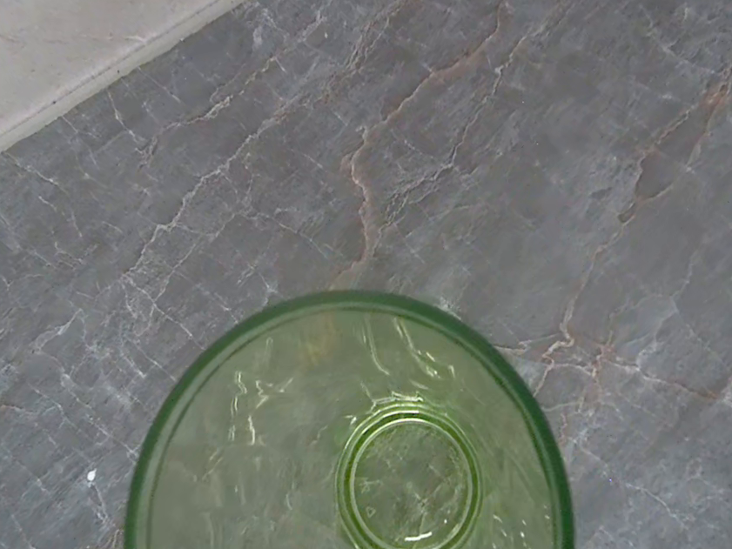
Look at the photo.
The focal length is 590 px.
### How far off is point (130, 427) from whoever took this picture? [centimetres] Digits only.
26.6

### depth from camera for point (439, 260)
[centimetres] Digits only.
26.0

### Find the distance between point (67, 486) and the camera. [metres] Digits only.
0.264

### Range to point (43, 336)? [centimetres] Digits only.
28.5

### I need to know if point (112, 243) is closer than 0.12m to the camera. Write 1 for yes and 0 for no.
0

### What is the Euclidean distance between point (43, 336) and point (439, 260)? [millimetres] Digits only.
186

